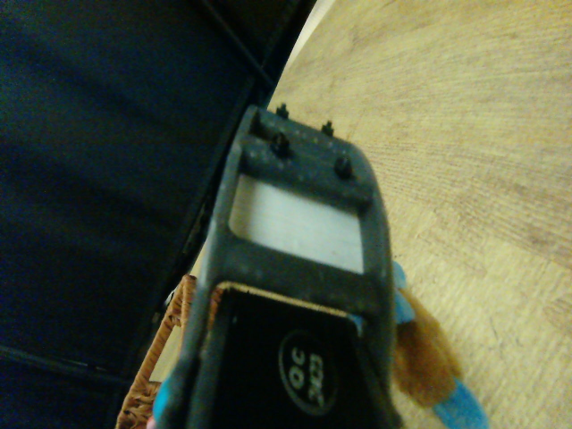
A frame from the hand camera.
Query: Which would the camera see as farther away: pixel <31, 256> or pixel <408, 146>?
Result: Pixel <31, 256>.
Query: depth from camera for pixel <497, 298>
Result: 105 mm.
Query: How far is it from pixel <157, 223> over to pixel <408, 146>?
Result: 515 mm.
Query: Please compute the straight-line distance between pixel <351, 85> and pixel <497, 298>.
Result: 258 mm.
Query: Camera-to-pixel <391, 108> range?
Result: 216 mm.
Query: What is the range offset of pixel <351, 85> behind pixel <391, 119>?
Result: 81 mm.
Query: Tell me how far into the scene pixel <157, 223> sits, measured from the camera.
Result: 550 mm.
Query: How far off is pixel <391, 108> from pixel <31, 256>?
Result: 638 mm.
